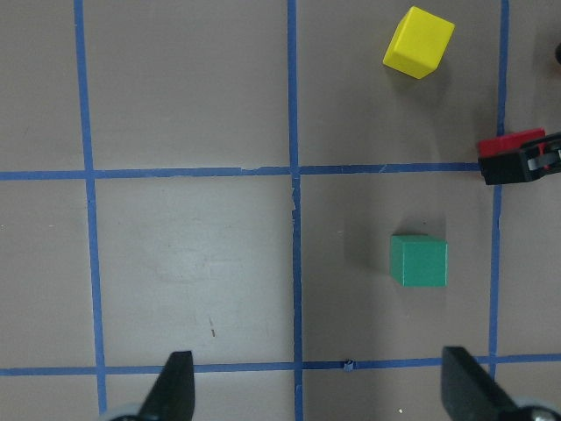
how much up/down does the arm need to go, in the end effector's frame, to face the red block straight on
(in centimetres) 9.6 up
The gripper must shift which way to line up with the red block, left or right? right
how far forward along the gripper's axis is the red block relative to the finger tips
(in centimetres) 30.7
